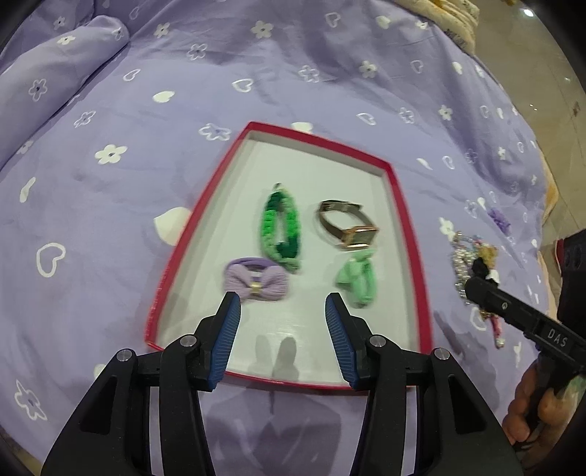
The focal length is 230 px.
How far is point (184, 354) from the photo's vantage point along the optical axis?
68 mm

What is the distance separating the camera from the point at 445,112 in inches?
15.84

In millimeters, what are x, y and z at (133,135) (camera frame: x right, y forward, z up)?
(-199, 229, 141)

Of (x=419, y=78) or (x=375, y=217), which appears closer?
(x=375, y=217)

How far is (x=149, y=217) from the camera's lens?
0.592ft

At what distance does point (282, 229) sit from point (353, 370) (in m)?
0.16

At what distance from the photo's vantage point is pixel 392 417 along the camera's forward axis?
0.04m

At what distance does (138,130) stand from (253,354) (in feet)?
1.00

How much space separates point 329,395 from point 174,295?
13.3cm

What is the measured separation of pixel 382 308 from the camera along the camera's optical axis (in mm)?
186

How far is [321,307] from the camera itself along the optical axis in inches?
6.99

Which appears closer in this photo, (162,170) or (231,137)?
(162,170)

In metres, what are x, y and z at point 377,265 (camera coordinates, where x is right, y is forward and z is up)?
(0.096, 0.214, -0.025)

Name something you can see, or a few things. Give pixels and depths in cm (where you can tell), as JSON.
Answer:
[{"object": "gold watch", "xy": [349, 227]}, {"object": "green braided bracelet", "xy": [279, 230]}, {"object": "red-rimmed tray", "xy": [399, 204], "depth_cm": 25.1}, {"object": "light green hair tie", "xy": [357, 278]}, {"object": "lilac bow hair tie", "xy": [256, 283]}]

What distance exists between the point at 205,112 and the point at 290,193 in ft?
0.62

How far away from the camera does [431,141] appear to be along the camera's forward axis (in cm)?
41.5

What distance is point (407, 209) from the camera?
23.5cm

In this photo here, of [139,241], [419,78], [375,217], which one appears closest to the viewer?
[139,241]
